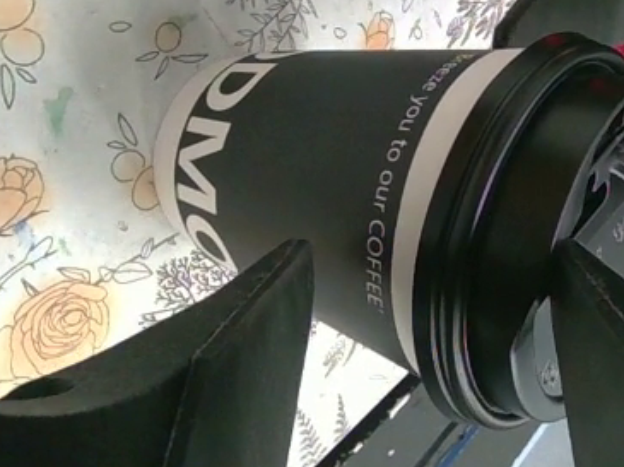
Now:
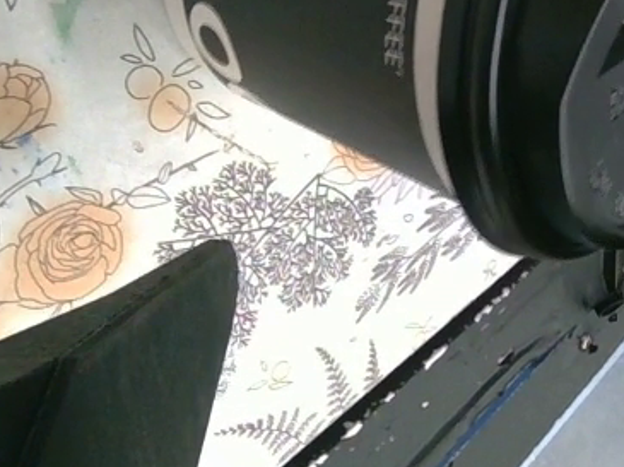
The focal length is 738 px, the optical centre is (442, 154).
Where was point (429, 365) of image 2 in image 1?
[394, 413]
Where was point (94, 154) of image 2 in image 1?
[83, 236]
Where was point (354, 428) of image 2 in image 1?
out of view
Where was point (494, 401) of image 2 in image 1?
[456, 444]
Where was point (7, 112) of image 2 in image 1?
[4, 202]
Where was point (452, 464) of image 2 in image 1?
out of view
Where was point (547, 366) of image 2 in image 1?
hidden
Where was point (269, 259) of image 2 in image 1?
hidden
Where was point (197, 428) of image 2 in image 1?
moved
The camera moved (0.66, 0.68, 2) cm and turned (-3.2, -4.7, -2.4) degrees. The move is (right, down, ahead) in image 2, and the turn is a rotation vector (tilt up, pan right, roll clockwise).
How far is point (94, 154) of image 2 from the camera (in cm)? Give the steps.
In image 1: (83, 236)
Lens distortion: small
Corrected for the turn = (83, 236) rotated by (3.2, 4.7, 2.4) degrees = (154, 179)
Shift in x = 154 - 94 = 60 px
Pixels from centre = 154 - 442 = -288 px
Depth = (focal length * move right - pixels from centre * move ahead) / shift = (738 * 0.66 - (-288) * 2) / 60 = (487.08 - (-576)) / 60 = 1063.08 / 60 = 17.7 cm
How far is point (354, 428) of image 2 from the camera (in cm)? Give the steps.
In image 1: out of view, so can't triangulate
Depth ≈ 28.4 cm
